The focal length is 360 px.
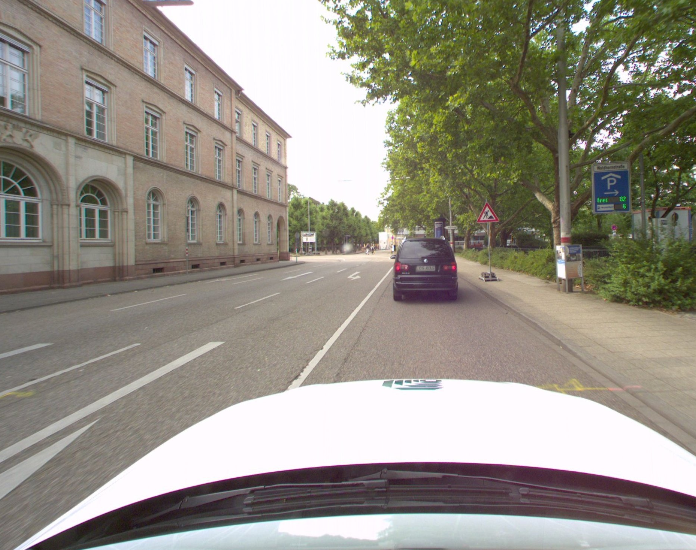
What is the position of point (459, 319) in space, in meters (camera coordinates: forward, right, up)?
(7.15, 2.28, -0.88)

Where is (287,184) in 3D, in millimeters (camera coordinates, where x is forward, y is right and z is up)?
(40535, -6286, 9824)

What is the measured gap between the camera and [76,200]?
15929mm

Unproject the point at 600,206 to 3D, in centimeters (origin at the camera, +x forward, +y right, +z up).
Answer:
(994, 778, 203)

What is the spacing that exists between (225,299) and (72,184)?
9.25 meters

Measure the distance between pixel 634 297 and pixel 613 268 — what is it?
0.95 meters

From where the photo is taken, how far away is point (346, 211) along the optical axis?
71.8 meters

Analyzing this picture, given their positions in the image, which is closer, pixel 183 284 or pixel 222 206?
pixel 183 284

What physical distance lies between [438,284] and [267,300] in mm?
4765

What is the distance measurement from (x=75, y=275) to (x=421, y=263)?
46.5 feet

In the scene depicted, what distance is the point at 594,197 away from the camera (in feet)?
32.7

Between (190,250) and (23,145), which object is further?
(190,250)

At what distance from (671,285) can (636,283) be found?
0.62 m

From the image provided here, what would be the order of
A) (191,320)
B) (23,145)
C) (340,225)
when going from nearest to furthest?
(191,320) → (23,145) → (340,225)

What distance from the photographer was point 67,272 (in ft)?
51.7

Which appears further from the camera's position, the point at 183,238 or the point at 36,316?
the point at 183,238

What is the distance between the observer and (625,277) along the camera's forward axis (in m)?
7.00

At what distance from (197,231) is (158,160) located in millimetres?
4876

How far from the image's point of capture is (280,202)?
3807cm

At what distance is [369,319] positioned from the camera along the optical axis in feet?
24.6

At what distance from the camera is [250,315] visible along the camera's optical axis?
844 centimetres

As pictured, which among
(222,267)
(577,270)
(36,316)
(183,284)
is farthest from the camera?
(222,267)

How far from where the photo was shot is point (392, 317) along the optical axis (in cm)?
757
